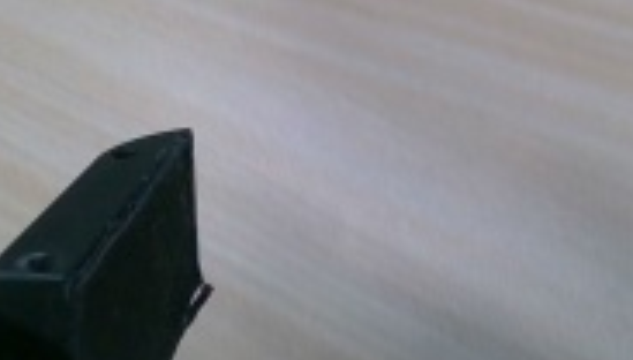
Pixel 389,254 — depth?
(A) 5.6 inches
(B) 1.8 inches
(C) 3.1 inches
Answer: A
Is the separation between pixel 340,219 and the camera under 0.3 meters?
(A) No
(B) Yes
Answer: B
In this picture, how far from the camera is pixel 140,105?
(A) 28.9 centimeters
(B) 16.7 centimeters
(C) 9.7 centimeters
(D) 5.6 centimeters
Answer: B
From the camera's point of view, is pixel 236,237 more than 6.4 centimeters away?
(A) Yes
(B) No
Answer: A
